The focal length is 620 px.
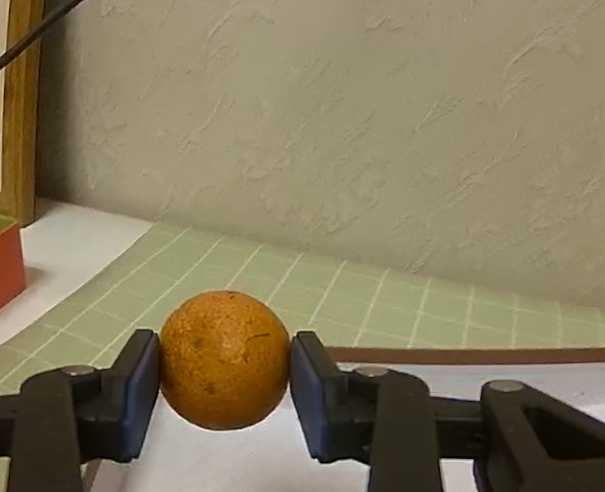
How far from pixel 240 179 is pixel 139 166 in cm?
11.2

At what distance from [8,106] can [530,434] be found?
0.58 m

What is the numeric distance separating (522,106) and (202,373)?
417mm

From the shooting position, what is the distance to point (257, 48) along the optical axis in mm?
523

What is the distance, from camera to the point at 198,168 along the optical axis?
0.59 metres

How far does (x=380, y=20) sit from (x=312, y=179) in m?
0.15

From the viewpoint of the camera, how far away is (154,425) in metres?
0.34

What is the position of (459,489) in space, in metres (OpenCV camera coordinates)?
(0.086, 0.131, 0.307)

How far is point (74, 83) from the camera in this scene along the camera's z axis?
0.59 metres

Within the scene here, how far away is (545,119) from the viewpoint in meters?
0.47

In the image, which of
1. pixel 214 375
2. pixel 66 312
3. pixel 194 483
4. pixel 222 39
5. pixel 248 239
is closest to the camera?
pixel 214 375

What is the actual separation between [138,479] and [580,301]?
0.41 metres

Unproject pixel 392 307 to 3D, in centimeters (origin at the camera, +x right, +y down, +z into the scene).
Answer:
(7.0, 4.8, 47.5)

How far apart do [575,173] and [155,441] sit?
386mm

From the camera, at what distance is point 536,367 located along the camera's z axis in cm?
36.1

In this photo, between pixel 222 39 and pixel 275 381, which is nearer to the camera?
pixel 275 381

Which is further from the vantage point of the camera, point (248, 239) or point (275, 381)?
point (248, 239)

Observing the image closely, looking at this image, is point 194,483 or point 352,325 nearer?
point 194,483

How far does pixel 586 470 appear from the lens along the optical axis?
0.07 m

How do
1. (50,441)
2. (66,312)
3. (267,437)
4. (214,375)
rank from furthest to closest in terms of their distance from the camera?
1. (66,312)
2. (267,437)
3. (214,375)
4. (50,441)

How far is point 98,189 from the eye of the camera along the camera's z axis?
2.071 ft

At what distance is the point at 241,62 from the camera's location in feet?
1.75

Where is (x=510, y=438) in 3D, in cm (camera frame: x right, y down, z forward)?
(3.1, 2.9, 8.5)
